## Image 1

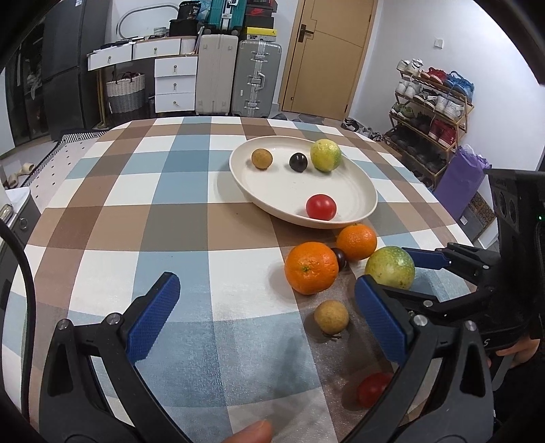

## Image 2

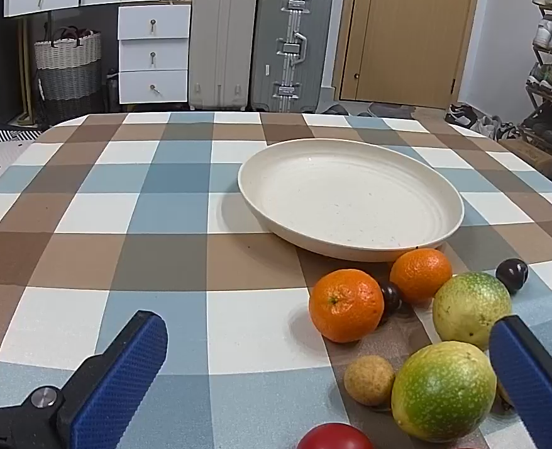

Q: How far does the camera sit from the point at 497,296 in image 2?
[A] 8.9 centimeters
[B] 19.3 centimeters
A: [B] 19.3 centimeters
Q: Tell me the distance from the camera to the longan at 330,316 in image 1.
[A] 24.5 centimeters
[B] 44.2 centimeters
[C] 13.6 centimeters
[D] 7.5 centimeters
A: [C] 13.6 centimeters
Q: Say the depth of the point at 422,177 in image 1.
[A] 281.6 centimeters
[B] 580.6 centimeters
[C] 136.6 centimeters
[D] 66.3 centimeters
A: [C] 136.6 centimeters
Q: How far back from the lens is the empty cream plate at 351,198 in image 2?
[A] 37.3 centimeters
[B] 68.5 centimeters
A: [A] 37.3 centimeters
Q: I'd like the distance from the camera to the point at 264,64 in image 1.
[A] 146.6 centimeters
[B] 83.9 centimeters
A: [A] 146.6 centimeters
